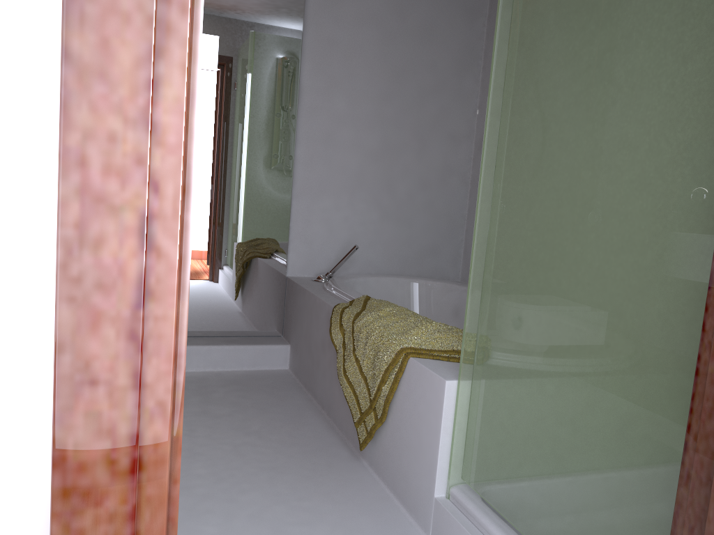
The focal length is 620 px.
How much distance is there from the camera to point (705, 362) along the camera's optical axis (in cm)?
87

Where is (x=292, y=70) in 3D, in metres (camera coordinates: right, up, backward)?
(-0.32, 0.99, -3.11)

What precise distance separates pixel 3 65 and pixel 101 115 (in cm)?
9

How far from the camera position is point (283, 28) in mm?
3063

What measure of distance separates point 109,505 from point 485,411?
123 centimetres

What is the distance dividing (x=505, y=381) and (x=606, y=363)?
342 millimetres

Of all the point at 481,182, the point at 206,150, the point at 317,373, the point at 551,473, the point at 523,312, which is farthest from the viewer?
the point at 206,150

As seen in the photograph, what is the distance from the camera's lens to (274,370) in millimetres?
3104

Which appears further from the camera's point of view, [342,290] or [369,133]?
[369,133]

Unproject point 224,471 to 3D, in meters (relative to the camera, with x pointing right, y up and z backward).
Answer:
(-0.43, -0.66, -1.99)

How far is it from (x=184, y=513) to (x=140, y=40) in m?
1.58

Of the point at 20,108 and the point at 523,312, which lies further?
the point at 523,312

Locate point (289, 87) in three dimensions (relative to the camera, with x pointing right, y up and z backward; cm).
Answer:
(-34, 91, -311)

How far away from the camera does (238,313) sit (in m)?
3.19

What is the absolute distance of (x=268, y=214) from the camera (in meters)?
3.17

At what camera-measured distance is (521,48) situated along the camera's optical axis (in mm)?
1465

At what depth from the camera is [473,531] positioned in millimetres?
1511

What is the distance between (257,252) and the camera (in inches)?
125

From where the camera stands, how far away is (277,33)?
10.0 feet

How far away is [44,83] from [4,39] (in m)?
0.04

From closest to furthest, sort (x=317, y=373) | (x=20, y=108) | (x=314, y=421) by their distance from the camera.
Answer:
(x=20, y=108)
(x=314, y=421)
(x=317, y=373)

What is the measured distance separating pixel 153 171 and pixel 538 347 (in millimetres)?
1108

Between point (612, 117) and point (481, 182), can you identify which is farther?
point (481, 182)
